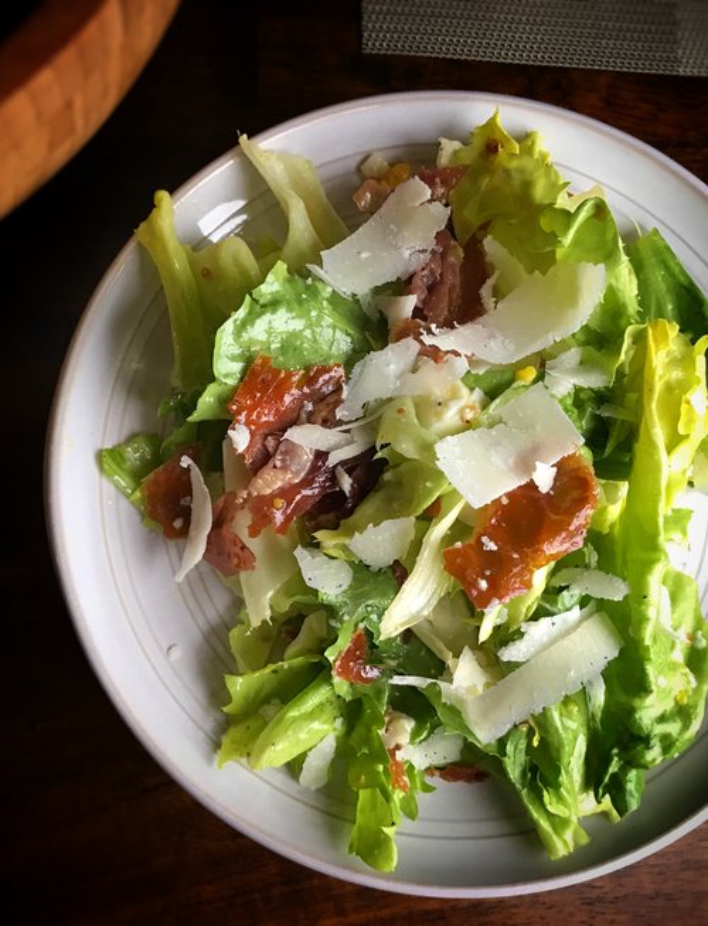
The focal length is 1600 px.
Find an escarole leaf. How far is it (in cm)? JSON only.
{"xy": [196, 289], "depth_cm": 49.7}
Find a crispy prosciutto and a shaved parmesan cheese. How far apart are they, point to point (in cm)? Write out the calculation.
Crispy prosciutto: at (286, 459), depth ≈ 48.8 cm
Shaved parmesan cheese: at (530, 315), depth ≈ 47.9 cm
Gap in the image plane ≈ 8.5 cm
Depth gap = 48.8 - 47.9 = 0.9 cm
Straight-line distance = sqrt(gap in the image plane^2 + depth gap^2) = sqrt(8.5^2 + 0.9^2) = 8.5 cm
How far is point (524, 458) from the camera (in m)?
0.47
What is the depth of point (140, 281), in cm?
50.1
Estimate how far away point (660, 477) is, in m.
0.48
